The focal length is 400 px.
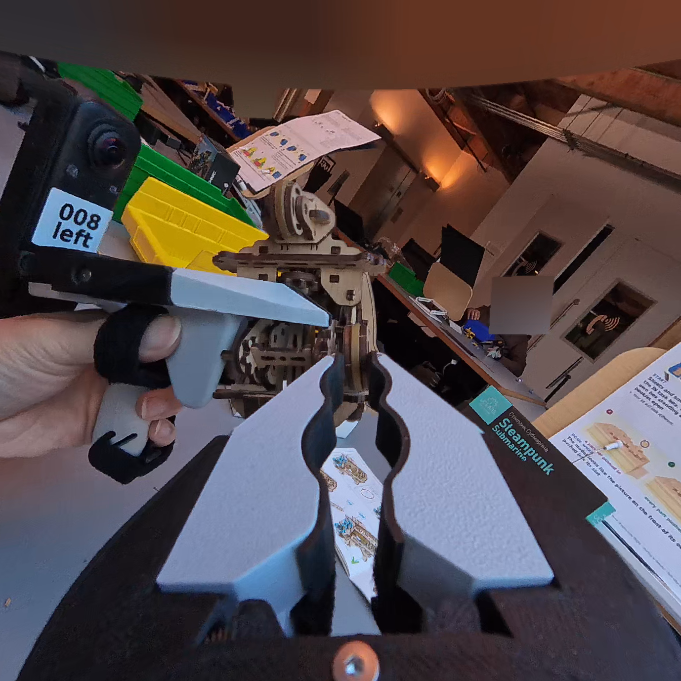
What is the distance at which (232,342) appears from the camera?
0.579 ft

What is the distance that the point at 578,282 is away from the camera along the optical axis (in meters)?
4.52

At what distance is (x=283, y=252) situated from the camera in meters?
0.18

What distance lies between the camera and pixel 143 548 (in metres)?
0.07

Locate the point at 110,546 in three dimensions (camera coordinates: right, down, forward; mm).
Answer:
(-40, 36, 67)

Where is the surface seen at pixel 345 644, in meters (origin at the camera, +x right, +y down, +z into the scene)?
(0.001, 0.040, 0.048)

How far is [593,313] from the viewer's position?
433.2cm

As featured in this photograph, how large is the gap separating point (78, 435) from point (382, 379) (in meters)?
0.18

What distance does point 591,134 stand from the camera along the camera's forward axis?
4799 mm

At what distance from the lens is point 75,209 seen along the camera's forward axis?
228 millimetres

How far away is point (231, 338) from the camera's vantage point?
0.577 feet

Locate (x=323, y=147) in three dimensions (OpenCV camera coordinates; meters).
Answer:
(-0.044, -0.567, 1.292)

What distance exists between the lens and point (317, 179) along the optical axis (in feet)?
15.82

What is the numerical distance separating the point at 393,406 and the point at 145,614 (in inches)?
2.65
